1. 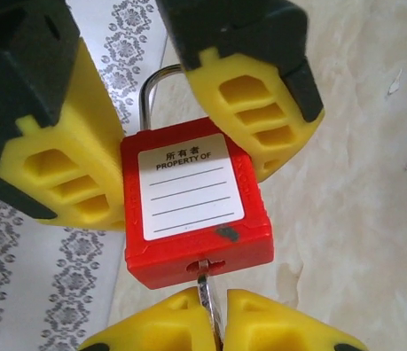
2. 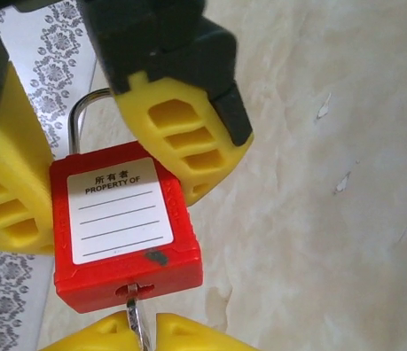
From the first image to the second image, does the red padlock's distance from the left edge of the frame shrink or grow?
shrink
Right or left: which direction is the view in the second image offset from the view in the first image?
right
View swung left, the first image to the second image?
no
